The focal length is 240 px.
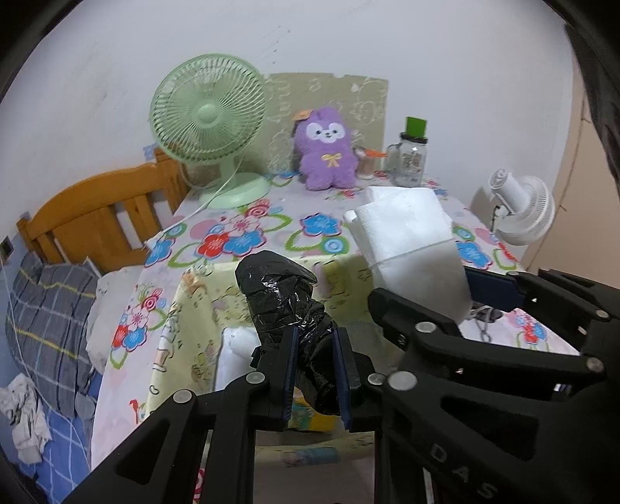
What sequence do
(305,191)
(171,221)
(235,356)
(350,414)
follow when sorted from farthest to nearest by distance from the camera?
(305,191) > (171,221) > (235,356) > (350,414)

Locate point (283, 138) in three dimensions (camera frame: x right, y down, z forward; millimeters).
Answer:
(-75, -349, 556)

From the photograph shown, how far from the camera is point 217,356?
0.707ft

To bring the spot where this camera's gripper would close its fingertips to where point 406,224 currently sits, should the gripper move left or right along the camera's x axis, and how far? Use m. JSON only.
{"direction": "right", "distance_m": 0.046}

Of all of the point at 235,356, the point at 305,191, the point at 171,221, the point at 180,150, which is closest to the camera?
the point at 235,356

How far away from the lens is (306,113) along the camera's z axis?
0.487 m

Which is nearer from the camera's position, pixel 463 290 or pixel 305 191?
pixel 463 290

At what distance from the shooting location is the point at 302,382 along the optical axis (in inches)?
4.30

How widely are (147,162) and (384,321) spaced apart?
27.82 inches

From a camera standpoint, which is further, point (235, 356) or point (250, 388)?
point (235, 356)

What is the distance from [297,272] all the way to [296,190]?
0.436 m

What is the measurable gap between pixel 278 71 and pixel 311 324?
0.605 metres

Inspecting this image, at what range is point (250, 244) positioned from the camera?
377 mm

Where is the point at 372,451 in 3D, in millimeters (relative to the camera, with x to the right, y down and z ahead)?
(31, 93, 94)

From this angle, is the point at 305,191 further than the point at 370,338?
Yes

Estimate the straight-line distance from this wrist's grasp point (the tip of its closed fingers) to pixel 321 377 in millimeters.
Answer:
33

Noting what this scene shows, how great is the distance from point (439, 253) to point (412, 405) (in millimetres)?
89

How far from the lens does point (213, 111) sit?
298mm

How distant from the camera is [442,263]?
0.366 feet

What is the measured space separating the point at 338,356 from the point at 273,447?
0.217 ft

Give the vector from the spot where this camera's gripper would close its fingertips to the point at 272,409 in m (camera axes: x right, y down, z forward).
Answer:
(-0.013, 0.009, -0.064)

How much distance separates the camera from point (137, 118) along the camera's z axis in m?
0.406

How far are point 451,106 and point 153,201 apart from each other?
95.9 cm

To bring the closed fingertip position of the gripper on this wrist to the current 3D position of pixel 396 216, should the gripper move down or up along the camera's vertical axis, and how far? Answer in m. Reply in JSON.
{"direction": "up", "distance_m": 0.061}

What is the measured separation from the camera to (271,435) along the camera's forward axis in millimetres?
171

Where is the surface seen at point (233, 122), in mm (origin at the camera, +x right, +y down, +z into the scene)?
(-134, -253, 334)

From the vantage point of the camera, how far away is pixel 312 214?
44.4 centimetres
